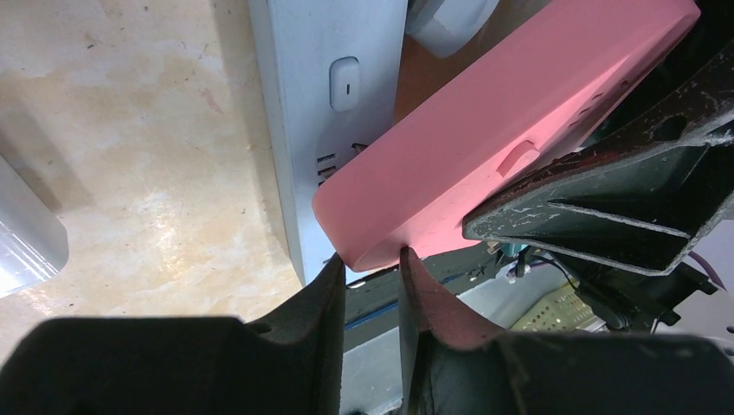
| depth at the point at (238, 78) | 5.1 inches |
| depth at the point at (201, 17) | 4.3 inches |
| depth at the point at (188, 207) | 6.2 inches |
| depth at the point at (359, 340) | 14.6 inches |
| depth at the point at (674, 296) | 13.7 inches |
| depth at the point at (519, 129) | 4.3 inches |
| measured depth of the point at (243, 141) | 5.8 inches |
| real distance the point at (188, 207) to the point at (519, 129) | 5.2 inches |
